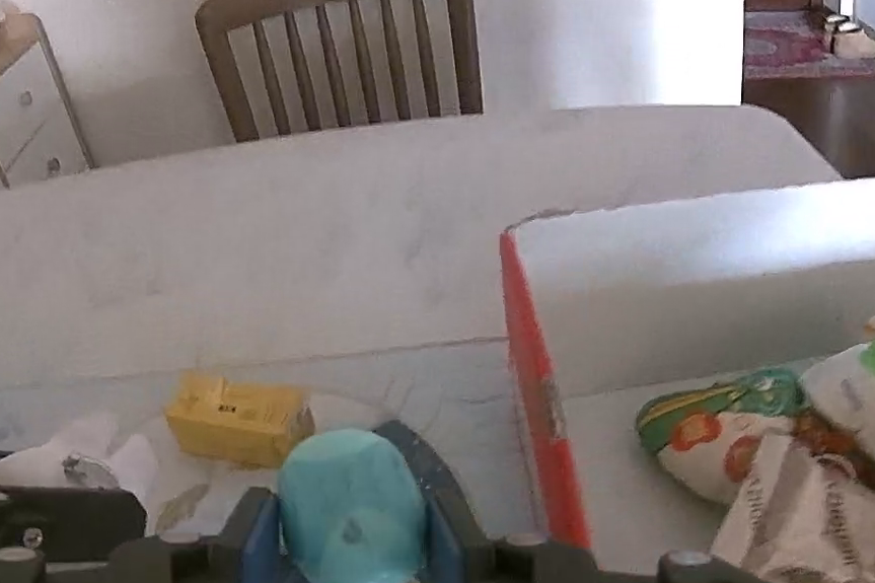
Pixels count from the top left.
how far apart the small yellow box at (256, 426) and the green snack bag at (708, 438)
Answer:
8.5 inches
